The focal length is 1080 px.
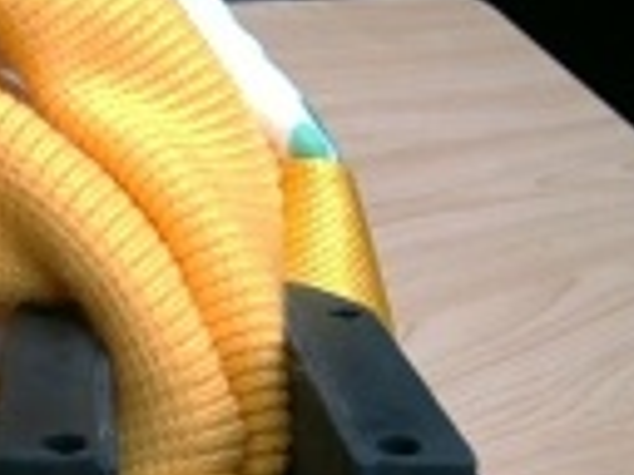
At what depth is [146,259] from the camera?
9.1 cm

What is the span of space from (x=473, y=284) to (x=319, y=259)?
0.406 m

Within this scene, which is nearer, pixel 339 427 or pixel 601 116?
pixel 339 427

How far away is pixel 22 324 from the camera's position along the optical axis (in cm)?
9.3

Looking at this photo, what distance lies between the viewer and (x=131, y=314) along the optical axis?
90 mm

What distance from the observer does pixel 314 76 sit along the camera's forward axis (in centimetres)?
59.6

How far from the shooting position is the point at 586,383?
49.4cm

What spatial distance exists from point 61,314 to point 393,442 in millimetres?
33

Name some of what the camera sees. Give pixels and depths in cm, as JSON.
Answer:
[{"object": "garment", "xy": [71, 165], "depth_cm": 9.2}]

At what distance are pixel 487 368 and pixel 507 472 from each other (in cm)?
5.6

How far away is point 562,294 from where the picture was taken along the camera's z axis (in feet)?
1.759

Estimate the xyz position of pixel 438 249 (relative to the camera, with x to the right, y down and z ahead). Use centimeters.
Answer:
(5.3, 0.6, 52.2)

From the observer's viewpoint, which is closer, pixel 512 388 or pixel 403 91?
pixel 512 388

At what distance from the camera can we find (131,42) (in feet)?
0.319

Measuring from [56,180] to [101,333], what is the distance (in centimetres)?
1.4

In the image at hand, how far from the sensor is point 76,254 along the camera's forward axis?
0.295ft

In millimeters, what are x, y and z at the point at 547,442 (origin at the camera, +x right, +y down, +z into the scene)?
(89, 83, 454)
